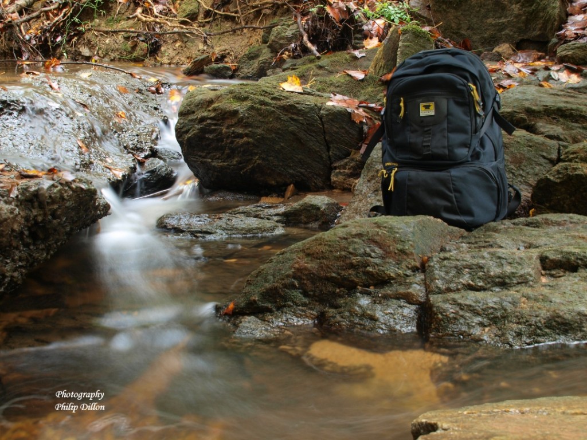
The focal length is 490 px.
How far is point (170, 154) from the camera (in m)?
5.859
